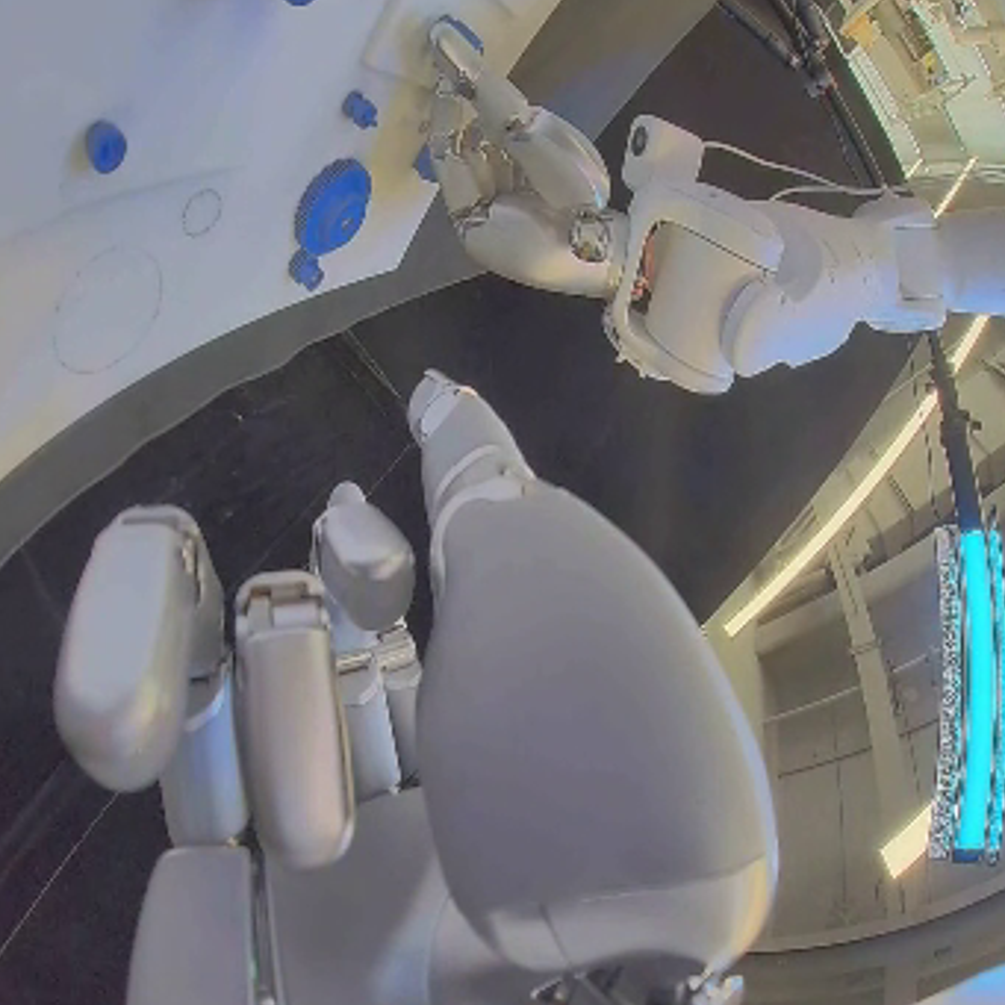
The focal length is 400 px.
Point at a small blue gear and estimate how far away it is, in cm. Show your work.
Pixel: (334, 207)
Endpoints: (310, 253), (356, 160)
Apparent size = sqrt((356 - 310)^2 + (253 - 160)^2) = 104 px
Physical size ≈ 6.0 cm
Distance from the camera = focal length * physical size / apparent size = 400 * 6.0 / 104 = 23.1 cm
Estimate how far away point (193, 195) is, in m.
0.139
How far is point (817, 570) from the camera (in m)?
2.312
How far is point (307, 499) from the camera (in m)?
0.813
